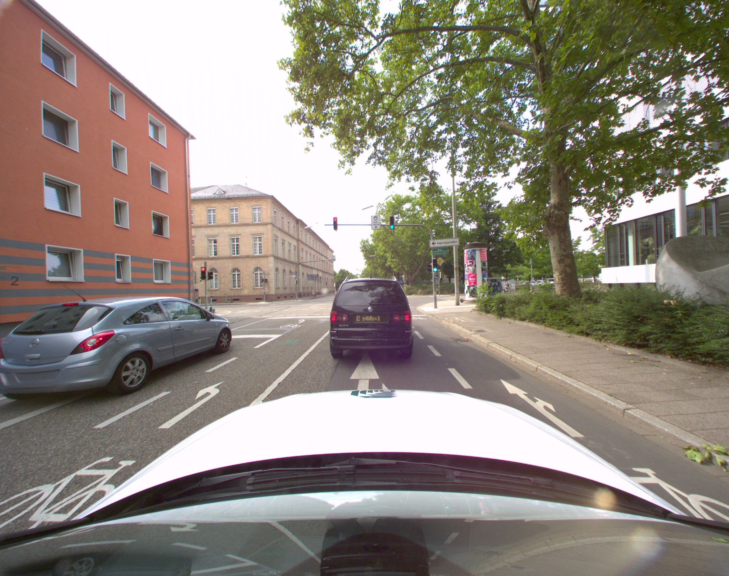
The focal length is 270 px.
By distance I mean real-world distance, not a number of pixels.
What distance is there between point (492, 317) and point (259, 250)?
125ft

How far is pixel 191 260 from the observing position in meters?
18.8

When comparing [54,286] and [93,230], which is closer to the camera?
[54,286]

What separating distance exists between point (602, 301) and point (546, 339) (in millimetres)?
1530

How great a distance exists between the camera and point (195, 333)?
5.55m

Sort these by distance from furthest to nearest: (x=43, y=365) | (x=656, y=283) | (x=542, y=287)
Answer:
1. (x=542, y=287)
2. (x=656, y=283)
3. (x=43, y=365)

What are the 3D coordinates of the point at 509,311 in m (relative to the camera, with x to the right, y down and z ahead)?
(5.08, 0.91, 9.92)

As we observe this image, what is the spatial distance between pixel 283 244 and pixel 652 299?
40.9m

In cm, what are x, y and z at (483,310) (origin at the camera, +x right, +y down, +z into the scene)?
(523, 108, 1248)

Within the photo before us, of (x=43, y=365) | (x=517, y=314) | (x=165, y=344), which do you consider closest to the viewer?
(x=43, y=365)

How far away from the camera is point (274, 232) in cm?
3681

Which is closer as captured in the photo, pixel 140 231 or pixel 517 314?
pixel 517 314

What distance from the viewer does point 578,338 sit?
6.47m

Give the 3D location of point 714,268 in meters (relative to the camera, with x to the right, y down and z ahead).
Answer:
(5.85, -0.29, 4.62)

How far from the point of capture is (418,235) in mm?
36498

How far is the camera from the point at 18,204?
9.69 meters

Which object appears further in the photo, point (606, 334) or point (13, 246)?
point (13, 246)

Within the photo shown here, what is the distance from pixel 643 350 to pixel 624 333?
1.23 ft

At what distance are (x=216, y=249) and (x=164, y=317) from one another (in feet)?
115

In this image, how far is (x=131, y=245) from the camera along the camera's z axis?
1418 centimetres

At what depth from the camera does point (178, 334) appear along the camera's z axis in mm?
5029

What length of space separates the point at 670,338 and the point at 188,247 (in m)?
22.4

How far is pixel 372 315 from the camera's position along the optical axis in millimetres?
5266
